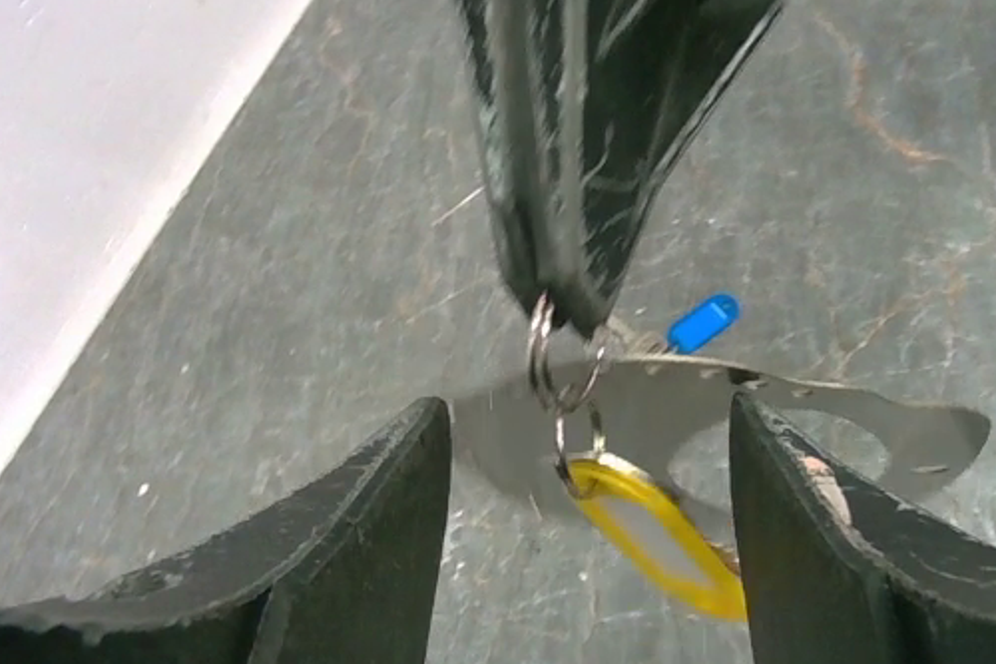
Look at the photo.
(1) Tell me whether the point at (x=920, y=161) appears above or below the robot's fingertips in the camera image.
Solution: Above.
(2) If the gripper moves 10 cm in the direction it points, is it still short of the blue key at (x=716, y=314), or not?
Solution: Yes.
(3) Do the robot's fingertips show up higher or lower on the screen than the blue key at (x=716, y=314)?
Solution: Lower.
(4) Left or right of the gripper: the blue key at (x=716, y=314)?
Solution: right
